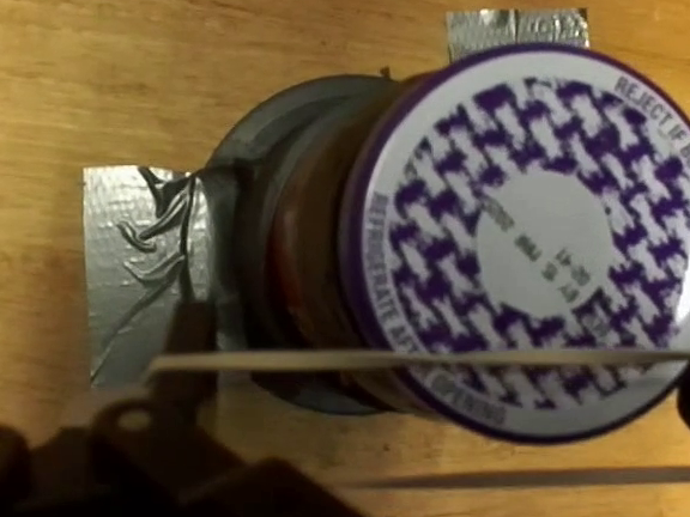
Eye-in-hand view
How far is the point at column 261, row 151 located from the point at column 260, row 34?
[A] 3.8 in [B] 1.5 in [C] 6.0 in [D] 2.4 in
B
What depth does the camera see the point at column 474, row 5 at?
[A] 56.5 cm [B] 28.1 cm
B
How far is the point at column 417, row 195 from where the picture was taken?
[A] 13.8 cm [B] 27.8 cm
A
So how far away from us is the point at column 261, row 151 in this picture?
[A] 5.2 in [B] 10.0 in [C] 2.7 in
B
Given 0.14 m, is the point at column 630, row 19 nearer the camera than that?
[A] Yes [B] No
B
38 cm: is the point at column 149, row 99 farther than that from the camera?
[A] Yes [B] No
B
